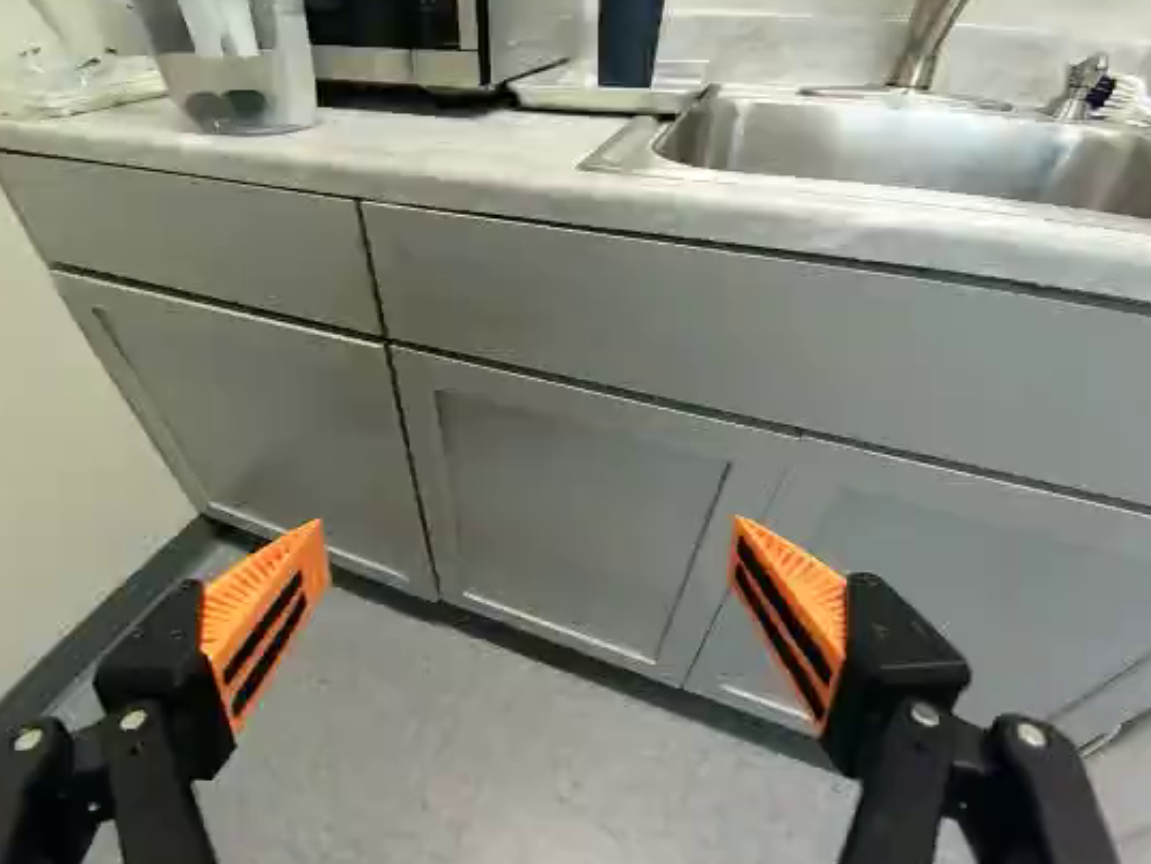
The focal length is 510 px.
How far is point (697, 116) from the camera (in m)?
0.663
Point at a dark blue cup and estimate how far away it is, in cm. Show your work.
Location: (633, 7)
Endpoints: (599, 7), (664, 9)
Size in the image = √((664 − 599)² + (9 − 7)²) = 65 px
Actual size ≈ 7.8 cm
Distance = focal length × actual size / size in the image = 510 × 7.8 / 65 = 61.2 cm
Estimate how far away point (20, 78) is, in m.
0.694
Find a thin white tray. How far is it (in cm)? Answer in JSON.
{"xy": [594, 95], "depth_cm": 60.5}
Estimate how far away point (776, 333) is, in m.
0.425
